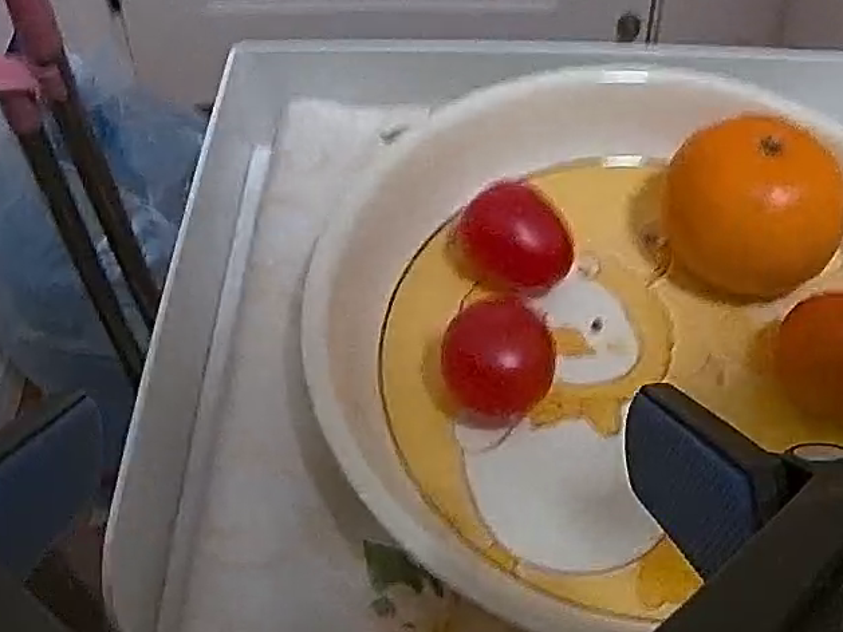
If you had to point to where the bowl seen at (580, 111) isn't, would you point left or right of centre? Left.
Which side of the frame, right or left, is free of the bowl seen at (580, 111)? Left.
